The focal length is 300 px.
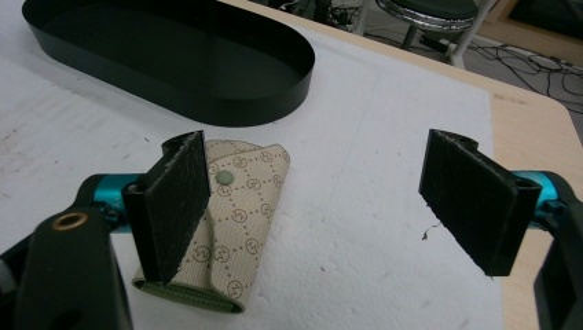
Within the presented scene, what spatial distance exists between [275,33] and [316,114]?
0.119 meters

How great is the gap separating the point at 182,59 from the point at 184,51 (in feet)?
0.056

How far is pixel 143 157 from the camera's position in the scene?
0.714ft

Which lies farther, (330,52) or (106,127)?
(330,52)

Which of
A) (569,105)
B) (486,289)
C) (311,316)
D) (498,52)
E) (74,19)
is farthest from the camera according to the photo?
(498,52)

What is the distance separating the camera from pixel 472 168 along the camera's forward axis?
0.084 meters

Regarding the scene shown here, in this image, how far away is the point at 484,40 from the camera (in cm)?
207.2

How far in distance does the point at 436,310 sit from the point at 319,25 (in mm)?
389

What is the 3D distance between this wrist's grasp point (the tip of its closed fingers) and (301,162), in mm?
125

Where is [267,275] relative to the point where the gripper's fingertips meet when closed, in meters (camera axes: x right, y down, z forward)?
(-0.022, 0.056, 0.063)

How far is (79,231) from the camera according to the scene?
0.064 metres

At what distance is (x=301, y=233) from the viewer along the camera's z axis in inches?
7.73

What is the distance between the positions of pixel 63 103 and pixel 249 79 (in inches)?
6.29

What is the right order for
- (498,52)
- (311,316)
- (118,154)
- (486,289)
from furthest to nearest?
(498,52), (118,154), (486,289), (311,316)

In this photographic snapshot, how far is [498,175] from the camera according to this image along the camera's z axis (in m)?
0.076

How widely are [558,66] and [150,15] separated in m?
2.463

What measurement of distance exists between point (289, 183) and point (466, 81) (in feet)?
0.946

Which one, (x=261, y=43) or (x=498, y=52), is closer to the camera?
(x=261, y=43)

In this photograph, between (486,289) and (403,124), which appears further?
(403,124)

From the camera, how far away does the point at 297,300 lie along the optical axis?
0.168 meters

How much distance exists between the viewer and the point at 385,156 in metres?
0.256

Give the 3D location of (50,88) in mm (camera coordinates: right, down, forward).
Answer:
(-205, -66, 253)

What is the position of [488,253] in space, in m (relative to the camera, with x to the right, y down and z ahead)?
(0.053, 0.024, 0.080)

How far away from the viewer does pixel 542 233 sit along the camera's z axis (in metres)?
0.218

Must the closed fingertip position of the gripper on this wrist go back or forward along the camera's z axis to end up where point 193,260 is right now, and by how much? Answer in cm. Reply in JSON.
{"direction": "forward", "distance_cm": 3.7}

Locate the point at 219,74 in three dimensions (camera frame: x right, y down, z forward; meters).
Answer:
(-0.071, -0.091, 0.298)

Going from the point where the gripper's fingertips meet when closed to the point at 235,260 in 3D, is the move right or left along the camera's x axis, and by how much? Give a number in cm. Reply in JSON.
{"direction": "left", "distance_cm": 3.6}
